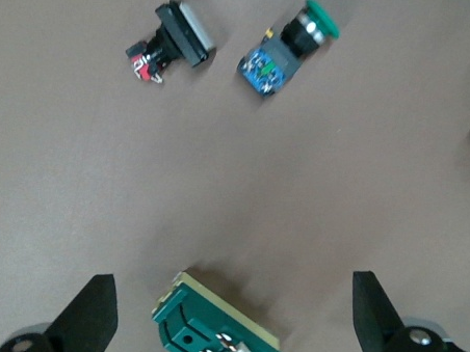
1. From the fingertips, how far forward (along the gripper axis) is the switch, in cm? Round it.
Approximately 17 cm.
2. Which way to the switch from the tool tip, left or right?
Left.
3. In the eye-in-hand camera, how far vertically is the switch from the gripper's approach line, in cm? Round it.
Down 14 cm.
